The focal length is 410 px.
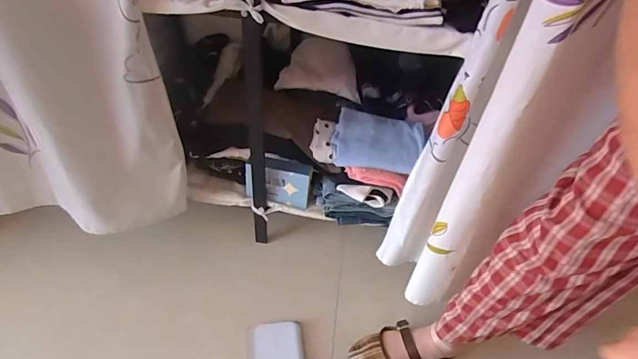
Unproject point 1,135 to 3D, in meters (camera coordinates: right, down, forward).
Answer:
(-0.624, -0.086, 0.813)

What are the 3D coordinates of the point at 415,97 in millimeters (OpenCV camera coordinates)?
(233, -197, 1000)

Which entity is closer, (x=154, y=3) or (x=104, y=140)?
(x=154, y=3)

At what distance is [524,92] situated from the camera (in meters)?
0.52

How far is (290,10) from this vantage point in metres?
0.63

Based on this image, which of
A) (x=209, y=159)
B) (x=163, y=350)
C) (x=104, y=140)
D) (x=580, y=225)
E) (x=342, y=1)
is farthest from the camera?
(x=209, y=159)

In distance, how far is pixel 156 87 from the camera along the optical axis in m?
0.73

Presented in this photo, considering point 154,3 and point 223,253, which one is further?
point 223,253

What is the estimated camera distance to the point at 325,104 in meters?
1.02

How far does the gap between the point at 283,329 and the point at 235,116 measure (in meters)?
0.48

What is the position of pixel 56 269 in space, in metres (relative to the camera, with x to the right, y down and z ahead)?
(-0.604, 0.207, 0.948)

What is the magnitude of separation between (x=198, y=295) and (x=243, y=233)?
18.9 centimetres

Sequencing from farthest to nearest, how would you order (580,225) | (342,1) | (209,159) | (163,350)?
(209,159)
(163,350)
(342,1)
(580,225)

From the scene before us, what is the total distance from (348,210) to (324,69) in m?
0.38

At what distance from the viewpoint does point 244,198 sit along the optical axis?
95.8 cm

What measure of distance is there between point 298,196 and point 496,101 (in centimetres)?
50.1

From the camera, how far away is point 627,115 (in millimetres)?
318

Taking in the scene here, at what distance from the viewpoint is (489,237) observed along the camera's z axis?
0.78m

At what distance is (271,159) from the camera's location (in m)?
0.93

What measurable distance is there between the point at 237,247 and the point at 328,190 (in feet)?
1.02

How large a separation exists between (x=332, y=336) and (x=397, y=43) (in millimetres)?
628

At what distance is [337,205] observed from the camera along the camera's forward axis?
912mm

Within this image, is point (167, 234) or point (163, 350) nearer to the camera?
point (163, 350)
